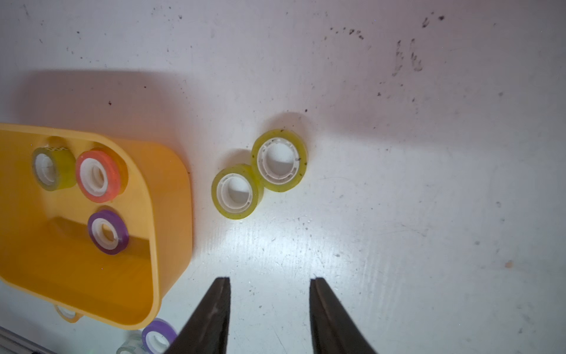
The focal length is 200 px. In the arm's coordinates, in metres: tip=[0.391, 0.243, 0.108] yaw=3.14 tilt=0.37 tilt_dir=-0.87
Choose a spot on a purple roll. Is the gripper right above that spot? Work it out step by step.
Purple roll: at (113, 244)
Spot straight below the gripper: (301, 215)
Error right in the picture ≈ -0.229 m
Error up in the picture ≈ -0.054 m
Picture right, in the arm's axes = (cos(yaw), sin(yaw)) = (cos(3.14), sin(3.14)) = (-1.000, 0.002)
Picture up, in the arm's axes = (-sin(yaw), cos(yaw)) = (-0.002, -1.000)
Move = error right · picture right + error up · picture up = -0.229 · (-1.000, 0.002) + (-0.054) · (-0.002, -1.000) = (0.229, 0.054) m
New position = tip + move = (0.391, 0.243) + (0.229, 0.054) = (0.620, 0.297) m
Distance to move = √(0.229² + 0.054²) = 0.235 m
Lined up (within 0.02 m)? 0.235 ≥ 0.02, so no
